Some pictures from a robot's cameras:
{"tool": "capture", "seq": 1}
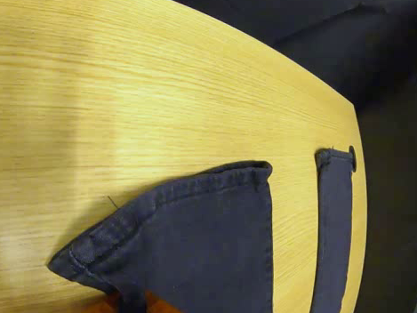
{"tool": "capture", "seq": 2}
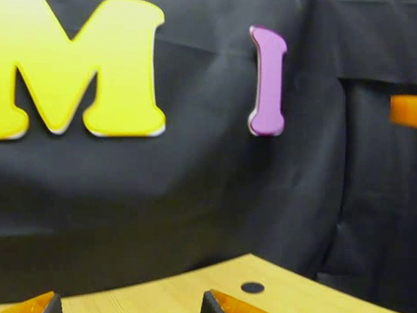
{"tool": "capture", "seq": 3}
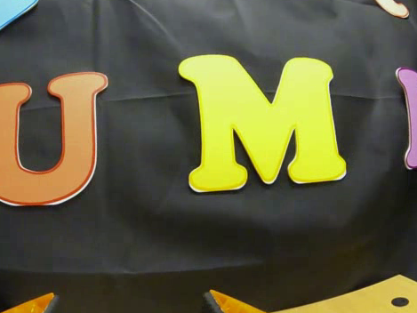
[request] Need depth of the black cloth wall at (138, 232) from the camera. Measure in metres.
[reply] The depth at the black cloth wall at (138, 232) is 0.483 m.
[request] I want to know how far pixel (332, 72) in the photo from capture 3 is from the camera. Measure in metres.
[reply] The photo places pixel (332, 72) in the photo from capture 3 at a depth of 0.591 m.
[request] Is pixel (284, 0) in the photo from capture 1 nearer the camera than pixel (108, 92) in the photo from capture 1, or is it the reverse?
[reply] Between pixel (284, 0) in the photo from capture 1 and pixel (108, 92) in the photo from capture 1, the one more in the foreground is pixel (108, 92) in the photo from capture 1.
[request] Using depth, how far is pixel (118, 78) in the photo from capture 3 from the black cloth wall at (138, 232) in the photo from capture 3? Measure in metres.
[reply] The segment joining pixel (118, 78) in the photo from capture 3 and the black cloth wall at (138, 232) in the photo from capture 3 has a length of 0.340 m.
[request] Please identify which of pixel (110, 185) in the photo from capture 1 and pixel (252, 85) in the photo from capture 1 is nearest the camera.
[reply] Of pixel (110, 185) in the photo from capture 1 and pixel (252, 85) in the photo from capture 1, the shallower in depth is pixel (110, 185) in the photo from capture 1.
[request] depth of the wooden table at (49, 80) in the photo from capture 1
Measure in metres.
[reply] The estimated depth of the wooden table at (49, 80) in the photo from capture 1 from the camera is 0.128 m.
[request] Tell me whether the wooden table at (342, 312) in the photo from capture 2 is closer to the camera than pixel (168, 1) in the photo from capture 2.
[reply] Yes.
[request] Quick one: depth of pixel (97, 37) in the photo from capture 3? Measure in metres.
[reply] Pixel (97, 37) in the photo from capture 3 is at a depth of 0.527 m.
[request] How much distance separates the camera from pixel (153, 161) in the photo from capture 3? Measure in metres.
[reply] The camera sees pixel (153, 161) in the photo from capture 3 at a depth of 0.497 m.
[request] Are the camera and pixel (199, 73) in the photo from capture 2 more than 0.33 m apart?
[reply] Yes.
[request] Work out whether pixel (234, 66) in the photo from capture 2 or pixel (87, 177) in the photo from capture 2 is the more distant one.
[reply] Between pixel (234, 66) in the photo from capture 2 and pixel (87, 177) in the photo from capture 2, the greater distance from the camera belongs to pixel (234, 66) in the photo from capture 2.
